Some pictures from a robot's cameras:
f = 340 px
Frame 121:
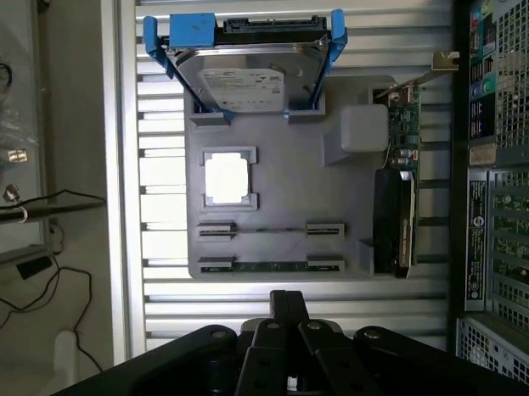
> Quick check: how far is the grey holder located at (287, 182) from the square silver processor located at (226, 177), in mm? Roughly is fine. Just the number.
62
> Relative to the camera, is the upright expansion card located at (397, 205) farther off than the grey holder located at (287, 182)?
no
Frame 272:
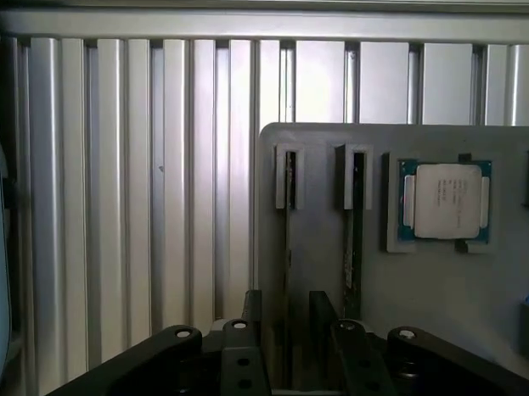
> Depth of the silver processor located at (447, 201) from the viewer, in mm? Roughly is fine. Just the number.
188
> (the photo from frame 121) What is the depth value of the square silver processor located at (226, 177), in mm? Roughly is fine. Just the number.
334
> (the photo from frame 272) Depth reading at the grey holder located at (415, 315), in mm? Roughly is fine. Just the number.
204
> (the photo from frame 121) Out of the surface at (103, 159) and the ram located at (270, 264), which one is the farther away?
surface at (103, 159)
